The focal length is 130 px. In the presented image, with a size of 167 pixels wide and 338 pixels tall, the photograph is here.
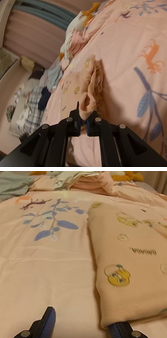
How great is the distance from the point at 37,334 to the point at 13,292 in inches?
2.82

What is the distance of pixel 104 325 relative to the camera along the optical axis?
9.3 centimetres

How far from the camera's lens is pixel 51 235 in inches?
8.64

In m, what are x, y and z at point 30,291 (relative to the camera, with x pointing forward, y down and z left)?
(0.124, 0.039, 0.059)

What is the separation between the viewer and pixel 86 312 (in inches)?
4.49

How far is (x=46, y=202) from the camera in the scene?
39.6 centimetres

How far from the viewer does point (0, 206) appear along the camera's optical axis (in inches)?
14.41

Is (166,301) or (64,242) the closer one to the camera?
(166,301)

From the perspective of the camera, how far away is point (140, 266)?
0.12m

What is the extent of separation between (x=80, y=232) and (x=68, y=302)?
150 millimetres

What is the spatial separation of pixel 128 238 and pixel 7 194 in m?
0.56

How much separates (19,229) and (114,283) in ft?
0.72

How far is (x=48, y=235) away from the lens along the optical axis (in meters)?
0.22

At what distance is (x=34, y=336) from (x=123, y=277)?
3.64 inches

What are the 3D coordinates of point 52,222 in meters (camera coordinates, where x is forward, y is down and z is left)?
(0.266, -0.072, 0.067)

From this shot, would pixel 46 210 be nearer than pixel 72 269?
No

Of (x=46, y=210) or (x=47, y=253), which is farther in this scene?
(x=46, y=210)

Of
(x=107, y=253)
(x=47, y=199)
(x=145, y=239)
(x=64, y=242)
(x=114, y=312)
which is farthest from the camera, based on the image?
(x=47, y=199)

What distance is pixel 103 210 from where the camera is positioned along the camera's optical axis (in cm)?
20.6

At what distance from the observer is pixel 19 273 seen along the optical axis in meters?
0.14

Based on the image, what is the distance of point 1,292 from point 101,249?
12.6 cm

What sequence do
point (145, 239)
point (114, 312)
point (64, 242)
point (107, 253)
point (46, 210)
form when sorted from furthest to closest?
point (46, 210), point (64, 242), point (145, 239), point (107, 253), point (114, 312)

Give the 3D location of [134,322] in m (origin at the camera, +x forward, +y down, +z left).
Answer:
(0.109, 0.069, -0.054)
